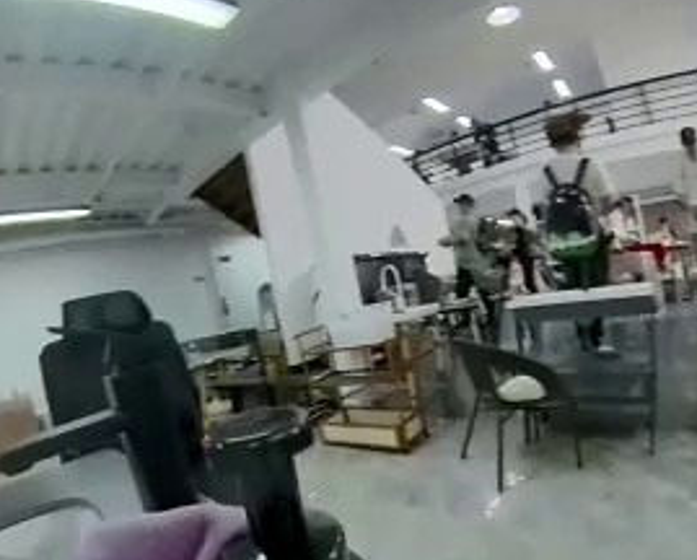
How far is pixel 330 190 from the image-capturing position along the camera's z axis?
3281mm

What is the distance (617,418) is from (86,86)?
153.64 inches

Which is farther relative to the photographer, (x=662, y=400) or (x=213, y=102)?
(x=213, y=102)

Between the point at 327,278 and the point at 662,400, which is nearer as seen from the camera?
the point at 662,400

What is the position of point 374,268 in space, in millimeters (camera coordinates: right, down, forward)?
(230, -105, 3527)

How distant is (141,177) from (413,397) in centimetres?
398.1

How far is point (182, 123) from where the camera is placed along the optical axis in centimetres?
368.4

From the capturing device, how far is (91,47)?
2266 mm

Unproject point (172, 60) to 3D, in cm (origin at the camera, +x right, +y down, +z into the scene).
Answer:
(-125.9, -171.7, 273.4)

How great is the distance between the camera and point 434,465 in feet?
6.284

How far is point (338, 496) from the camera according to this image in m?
1.737

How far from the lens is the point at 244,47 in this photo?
2868mm

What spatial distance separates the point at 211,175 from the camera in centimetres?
446.1

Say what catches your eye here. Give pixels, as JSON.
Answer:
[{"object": "black soap dispenser", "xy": [262, 491]}]

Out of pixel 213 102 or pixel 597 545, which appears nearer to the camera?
pixel 597 545

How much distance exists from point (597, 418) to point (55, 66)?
4.026m

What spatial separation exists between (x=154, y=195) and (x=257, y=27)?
299.6cm

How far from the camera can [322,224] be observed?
3.159 meters
